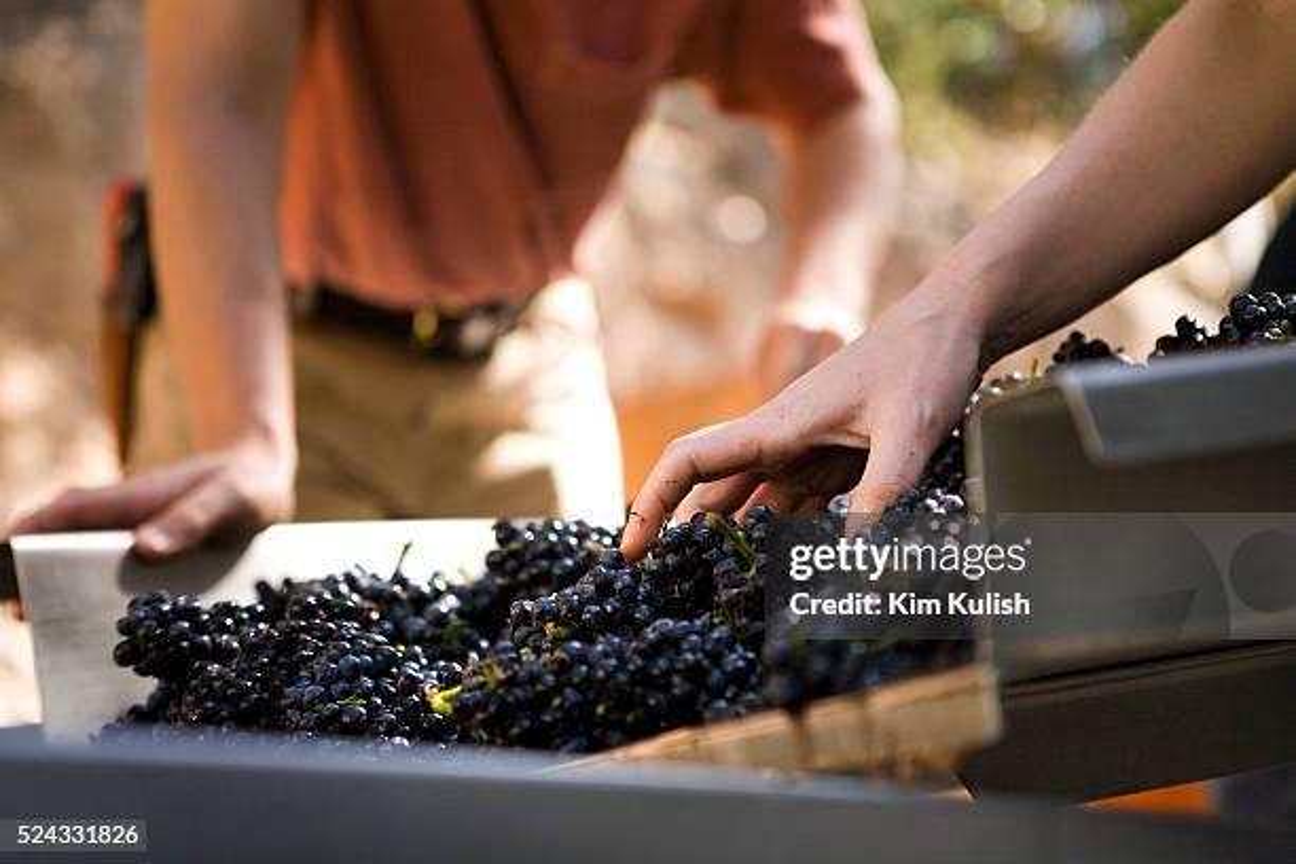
Q: would the belt at [411, 322] be more than 0.07 m across
Return a boolean.
A: false
Q: In this picture, how far from the camera is the belt at [411, 322] in metres?
A: 1.73 m
Q: distance camera the khaki pant at [435, 420]
Give it in metres.
A: 1.75 m
